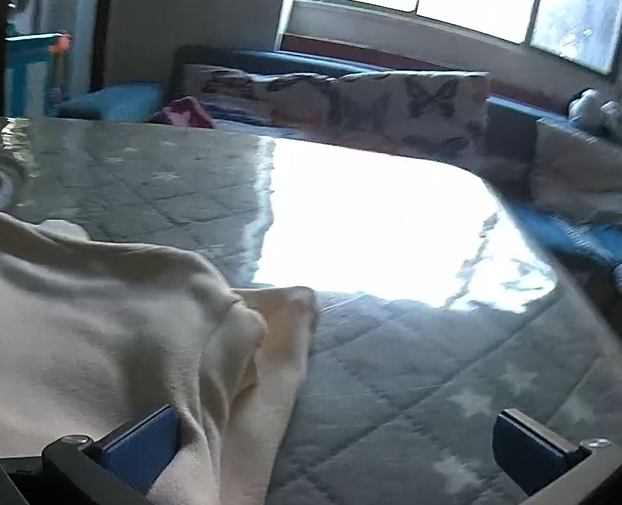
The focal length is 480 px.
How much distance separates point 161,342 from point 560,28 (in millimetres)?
3226

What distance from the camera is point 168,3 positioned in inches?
74.46

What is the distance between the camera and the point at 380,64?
228.0 centimetres

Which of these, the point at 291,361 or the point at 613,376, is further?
the point at 613,376

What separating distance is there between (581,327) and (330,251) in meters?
0.189

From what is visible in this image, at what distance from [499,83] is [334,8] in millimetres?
986

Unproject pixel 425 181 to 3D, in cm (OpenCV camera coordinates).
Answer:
(13.3, -8.5, 55.4)

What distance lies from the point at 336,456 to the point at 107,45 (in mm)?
2278

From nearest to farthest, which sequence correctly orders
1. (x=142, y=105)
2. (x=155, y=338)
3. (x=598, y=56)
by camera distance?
(x=155, y=338)
(x=142, y=105)
(x=598, y=56)

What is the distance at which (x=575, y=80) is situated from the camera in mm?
2562

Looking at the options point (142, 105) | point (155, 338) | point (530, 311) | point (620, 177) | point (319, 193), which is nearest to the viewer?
point (155, 338)

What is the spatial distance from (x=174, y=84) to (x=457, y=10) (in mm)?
1757

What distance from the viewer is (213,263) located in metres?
0.301

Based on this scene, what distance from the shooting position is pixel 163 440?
10.5 cm

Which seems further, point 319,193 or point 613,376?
point 319,193

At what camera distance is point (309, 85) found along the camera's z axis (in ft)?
6.091

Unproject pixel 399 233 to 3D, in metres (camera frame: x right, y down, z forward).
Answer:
(0.072, -0.016, 0.393)

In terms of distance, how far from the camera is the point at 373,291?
301 mm

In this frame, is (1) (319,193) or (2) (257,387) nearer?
(2) (257,387)

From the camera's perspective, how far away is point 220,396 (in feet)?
0.573

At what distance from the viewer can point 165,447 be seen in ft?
0.343

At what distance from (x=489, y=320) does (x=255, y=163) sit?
12.28 inches

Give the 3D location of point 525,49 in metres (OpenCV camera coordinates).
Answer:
(1.257, -1.253, 2.520)
